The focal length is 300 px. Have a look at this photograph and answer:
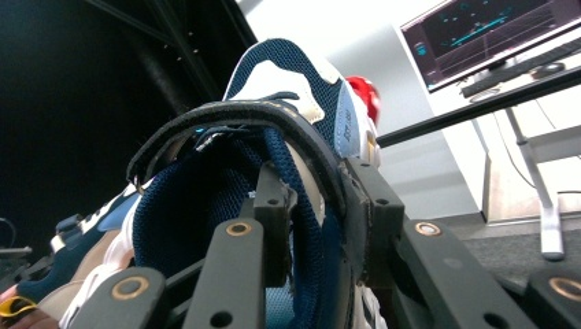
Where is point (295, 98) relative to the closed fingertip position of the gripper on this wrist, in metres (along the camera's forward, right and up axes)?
(0.025, -0.006, 0.037)

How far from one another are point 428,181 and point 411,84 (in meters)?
0.562

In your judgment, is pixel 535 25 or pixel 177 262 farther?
pixel 535 25

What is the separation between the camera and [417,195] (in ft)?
5.759

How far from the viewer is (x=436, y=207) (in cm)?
173.6

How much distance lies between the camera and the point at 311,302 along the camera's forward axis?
0.089 meters

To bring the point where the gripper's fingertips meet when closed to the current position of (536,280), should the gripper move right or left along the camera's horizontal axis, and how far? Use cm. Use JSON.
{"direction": "right", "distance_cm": 3.8}

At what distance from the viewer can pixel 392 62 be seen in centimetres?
151.6

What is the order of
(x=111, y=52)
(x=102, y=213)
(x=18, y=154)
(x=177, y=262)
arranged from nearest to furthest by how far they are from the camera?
(x=177, y=262) → (x=102, y=213) → (x=18, y=154) → (x=111, y=52)

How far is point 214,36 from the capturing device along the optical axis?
1535mm

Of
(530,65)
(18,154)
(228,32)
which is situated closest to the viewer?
(18,154)

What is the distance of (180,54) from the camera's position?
150.5 centimetres

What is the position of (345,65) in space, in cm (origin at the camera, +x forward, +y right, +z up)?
(161.9, 30.6, 53.7)

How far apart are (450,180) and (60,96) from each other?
187.8cm

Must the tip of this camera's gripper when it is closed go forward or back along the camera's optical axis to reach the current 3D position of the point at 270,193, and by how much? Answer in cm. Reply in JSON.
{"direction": "back", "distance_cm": 3.0}

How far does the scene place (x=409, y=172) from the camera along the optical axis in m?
1.717

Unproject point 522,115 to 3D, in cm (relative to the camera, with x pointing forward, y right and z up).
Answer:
(143.7, 113.4, 23.3)

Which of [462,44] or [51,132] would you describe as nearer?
[51,132]

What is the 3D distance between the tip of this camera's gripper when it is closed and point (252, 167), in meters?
0.027

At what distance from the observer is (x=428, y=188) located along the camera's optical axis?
5.603 feet

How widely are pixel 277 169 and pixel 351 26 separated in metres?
1.629

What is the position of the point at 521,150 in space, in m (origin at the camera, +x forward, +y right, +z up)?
(1.411, 1.106, 0.065)

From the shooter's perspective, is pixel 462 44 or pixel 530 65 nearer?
pixel 530 65

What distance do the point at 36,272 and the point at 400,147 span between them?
163.6 cm

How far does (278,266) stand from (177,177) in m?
0.052

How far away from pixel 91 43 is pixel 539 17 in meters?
1.890

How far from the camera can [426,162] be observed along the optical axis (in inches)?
65.06
